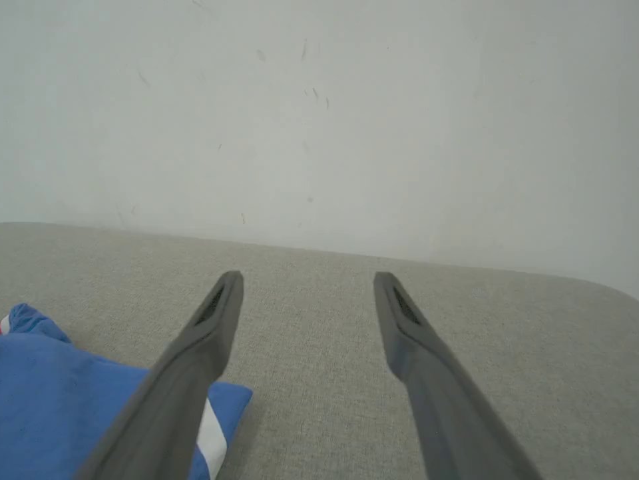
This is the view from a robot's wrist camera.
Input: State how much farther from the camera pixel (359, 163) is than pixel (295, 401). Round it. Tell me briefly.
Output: Relative to pixel (295, 401), pixel (359, 163) is further back by 10 in.
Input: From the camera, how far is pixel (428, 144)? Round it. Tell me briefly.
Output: The camera depth at pixel (428, 144) is 19 in.
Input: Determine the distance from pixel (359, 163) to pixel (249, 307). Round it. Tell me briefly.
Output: The distance from pixel (359, 163) to pixel (249, 307) is 11 in.
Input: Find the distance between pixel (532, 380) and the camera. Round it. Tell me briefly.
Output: The range from the camera to pixel (532, 380) is 11 in.
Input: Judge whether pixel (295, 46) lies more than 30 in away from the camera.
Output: no
